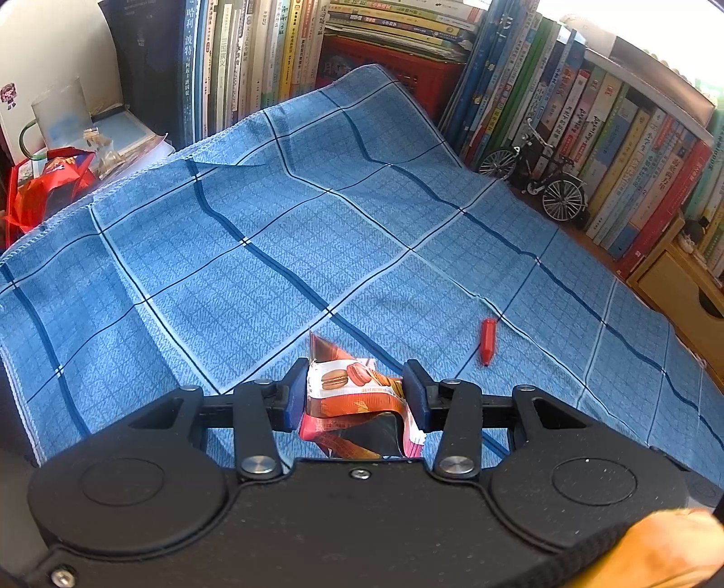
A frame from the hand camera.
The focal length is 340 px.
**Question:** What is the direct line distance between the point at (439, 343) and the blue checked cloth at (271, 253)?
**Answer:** 0.161 m.

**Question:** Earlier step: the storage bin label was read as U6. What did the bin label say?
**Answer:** The bin label said U6.

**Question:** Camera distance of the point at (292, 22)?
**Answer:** 0.369 m.

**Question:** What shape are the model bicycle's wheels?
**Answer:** Round

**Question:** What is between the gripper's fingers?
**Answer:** A crumpled red and white food wrapper

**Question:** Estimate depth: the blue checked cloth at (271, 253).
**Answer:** 0.290 m.

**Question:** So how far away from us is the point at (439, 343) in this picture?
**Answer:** 0.254 m.

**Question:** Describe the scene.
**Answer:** A blue checked cloth covers a surface, with a small red object lying on it and a crumpled, colourful wrapper at the gripper. Rows of books stand along the back, with a small black model bicycle in front of some of them. A clear mug and a red bag are at the left.

